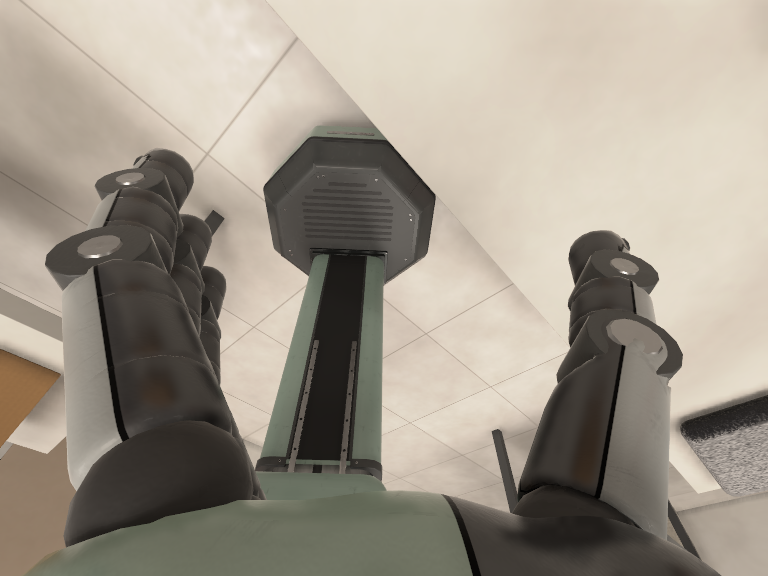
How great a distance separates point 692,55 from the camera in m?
0.372

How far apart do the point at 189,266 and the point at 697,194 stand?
1.975 feet

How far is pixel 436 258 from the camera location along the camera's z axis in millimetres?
1494

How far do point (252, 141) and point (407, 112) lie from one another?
3.133ft

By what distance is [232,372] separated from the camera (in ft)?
6.584

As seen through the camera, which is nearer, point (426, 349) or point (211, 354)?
point (211, 354)

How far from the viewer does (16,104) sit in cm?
112.8

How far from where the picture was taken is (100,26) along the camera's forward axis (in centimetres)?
99.8

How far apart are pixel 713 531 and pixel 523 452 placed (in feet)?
6.794

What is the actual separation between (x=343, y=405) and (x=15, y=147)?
1440 mm

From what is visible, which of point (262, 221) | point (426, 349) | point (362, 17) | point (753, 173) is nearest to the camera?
point (362, 17)

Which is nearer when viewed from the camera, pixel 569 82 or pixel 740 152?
pixel 569 82

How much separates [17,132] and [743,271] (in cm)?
192.4

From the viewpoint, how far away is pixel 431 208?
1127 millimetres

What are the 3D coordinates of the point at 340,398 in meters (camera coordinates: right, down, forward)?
(-0.091, 0.231, 0.755)

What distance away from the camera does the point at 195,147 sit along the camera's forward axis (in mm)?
1209

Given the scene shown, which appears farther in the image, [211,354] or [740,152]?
[740,152]

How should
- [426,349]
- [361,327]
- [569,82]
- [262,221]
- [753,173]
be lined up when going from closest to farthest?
[569,82] < [753,173] < [361,327] < [262,221] < [426,349]

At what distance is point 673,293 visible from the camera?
0.580 meters

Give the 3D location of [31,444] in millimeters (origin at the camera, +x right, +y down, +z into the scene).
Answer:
(-1033, 459, 1057)

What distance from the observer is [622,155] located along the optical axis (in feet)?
1.439

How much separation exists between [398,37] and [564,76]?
0.595 feet

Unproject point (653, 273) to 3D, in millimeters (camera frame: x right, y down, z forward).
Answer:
(82, -4, 109)
